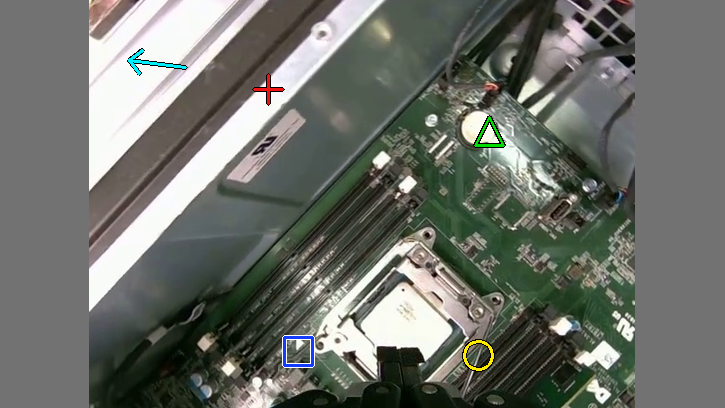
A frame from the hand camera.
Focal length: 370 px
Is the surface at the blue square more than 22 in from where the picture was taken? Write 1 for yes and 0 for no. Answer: 0
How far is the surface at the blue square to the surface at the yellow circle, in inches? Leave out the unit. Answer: 4.2
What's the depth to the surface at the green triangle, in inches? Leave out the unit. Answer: 8.5
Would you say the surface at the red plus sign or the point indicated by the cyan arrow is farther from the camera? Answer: point indicated by the cyan arrow
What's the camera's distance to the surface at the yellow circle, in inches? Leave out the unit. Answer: 8.5
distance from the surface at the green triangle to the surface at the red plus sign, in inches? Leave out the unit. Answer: 6.5
